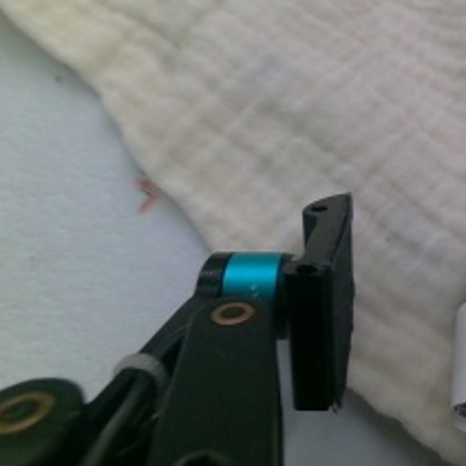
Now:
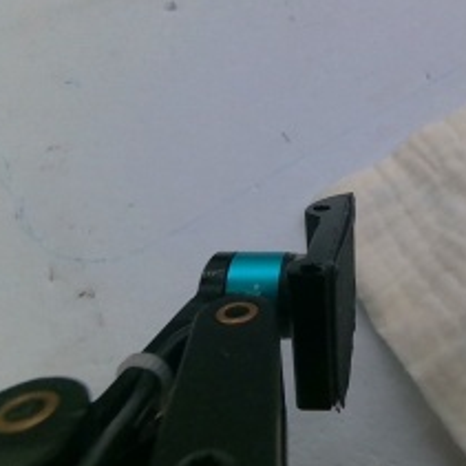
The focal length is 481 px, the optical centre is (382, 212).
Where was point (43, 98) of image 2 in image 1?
out of view
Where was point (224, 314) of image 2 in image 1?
on the gripper
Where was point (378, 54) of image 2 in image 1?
out of view
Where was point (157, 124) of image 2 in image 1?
out of view
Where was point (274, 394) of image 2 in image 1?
on the gripper
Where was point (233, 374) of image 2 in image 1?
on the gripper
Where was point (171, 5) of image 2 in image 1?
out of view
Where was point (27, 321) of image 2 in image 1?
out of view
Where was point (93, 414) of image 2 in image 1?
on the gripper
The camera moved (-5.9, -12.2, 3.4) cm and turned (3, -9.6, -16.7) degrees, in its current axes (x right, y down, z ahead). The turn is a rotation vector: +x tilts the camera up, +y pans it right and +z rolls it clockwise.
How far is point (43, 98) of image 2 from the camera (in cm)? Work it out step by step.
Same point in image 1: out of view, so can't triangulate
Depth ≈ 19.3 cm
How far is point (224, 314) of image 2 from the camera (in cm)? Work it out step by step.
Same point in image 1: it moves with the camera, so can't triangulate
Depth ≈ 6.8 cm
